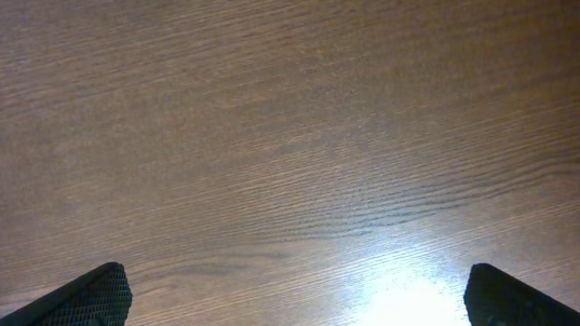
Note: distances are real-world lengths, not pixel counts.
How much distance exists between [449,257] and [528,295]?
263 millimetres

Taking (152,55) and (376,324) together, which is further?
(376,324)

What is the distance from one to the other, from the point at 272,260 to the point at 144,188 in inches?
4.84

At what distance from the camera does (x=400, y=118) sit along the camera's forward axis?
0.30 meters

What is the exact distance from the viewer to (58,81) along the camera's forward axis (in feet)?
0.91

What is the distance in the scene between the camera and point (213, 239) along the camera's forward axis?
29.8 cm

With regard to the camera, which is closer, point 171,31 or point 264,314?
point 171,31

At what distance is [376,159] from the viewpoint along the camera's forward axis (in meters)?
0.30

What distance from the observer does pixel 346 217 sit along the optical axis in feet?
0.99

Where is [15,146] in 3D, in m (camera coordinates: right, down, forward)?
(-0.218, -0.013, 0.280)

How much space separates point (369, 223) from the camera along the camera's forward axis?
304 mm

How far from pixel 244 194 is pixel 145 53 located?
139mm

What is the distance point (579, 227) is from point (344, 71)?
0.26 metres

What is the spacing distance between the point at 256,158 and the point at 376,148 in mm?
102

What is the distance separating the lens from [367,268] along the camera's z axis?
30.9 cm

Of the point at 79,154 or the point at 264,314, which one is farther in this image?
the point at 264,314

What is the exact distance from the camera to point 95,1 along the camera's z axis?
27.1 centimetres

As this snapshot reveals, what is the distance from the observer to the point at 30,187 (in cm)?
28.4

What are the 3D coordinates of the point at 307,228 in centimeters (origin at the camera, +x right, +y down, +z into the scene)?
(1.5, 5.6, 30.2)

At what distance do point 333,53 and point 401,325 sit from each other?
248 mm

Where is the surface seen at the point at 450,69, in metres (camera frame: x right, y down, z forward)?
(0.138, -0.080, 0.293)
